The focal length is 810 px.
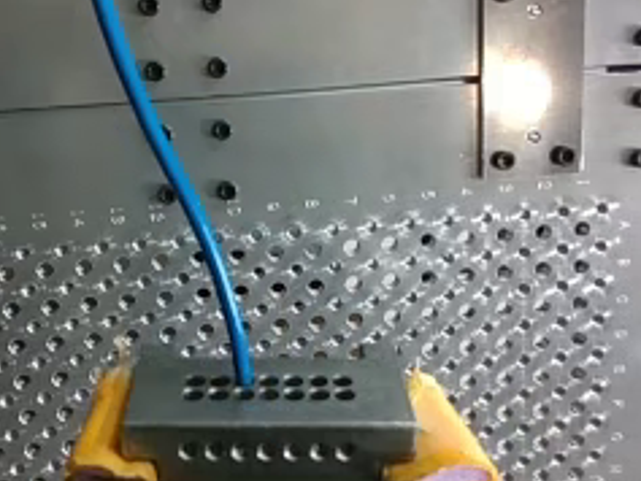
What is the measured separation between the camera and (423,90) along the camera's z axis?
16.33 inches

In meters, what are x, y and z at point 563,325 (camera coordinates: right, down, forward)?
(0.131, 0.046, 0.450)

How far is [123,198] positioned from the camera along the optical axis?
1.342ft

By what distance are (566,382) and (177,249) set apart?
22.4 cm

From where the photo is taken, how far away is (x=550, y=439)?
0.461m

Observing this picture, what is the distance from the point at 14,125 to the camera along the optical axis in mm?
396

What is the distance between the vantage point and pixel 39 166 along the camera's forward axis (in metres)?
0.401

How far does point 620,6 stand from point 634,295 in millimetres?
148

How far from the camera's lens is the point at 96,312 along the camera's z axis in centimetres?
41.8

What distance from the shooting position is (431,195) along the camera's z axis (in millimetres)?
426

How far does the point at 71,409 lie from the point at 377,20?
0.845ft

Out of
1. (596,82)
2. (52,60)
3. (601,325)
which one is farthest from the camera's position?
(601,325)

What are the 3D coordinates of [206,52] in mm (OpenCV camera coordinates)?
(-56, -92, 399)

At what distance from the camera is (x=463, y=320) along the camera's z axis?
0.442m

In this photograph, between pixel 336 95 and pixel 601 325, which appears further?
pixel 601 325

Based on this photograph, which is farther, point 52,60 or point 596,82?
point 596,82

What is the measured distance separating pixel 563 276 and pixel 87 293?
25.1 centimetres

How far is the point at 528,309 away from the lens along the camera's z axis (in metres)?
0.444

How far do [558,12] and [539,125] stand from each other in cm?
5.4

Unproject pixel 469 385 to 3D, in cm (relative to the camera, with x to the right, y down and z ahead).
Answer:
(8.2, 8.0, 45.2)

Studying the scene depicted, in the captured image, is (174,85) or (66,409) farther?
(66,409)

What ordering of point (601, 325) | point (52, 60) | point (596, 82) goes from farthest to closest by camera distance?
1. point (601, 325)
2. point (596, 82)
3. point (52, 60)

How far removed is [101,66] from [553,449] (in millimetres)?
318
